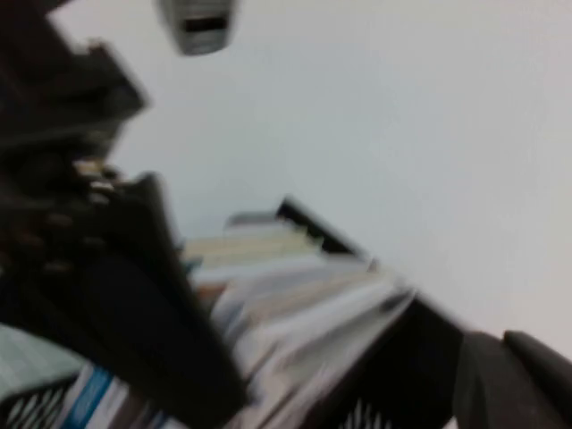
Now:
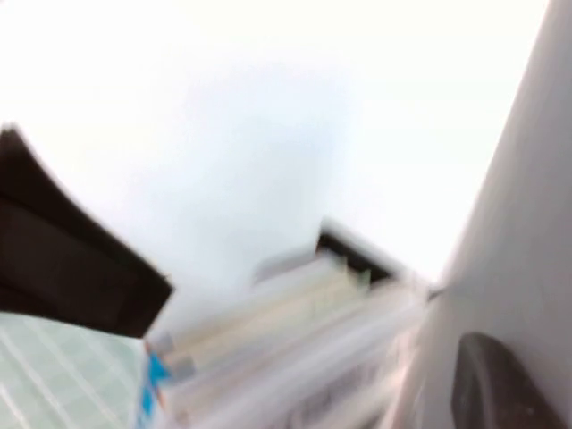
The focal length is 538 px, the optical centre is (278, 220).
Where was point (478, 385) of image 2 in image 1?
on the gripper
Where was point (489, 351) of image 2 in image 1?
on the gripper
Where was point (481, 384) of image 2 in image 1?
on the gripper
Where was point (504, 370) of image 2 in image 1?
on the gripper
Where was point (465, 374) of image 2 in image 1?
on the gripper
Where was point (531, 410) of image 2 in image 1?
on the gripper
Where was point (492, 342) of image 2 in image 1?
on the gripper
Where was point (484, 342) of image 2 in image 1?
on the gripper
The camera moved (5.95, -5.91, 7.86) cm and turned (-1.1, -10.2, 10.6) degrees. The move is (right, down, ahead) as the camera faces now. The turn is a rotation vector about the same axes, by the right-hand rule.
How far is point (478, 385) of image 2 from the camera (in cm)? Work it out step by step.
Same point in image 1: it moves with the camera, so can't triangulate
Estimated depth ≈ 9.3 cm
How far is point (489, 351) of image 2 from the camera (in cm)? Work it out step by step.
Same point in image 1: it moves with the camera, so can't triangulate
Estimated depth ≈ 10.1 cm
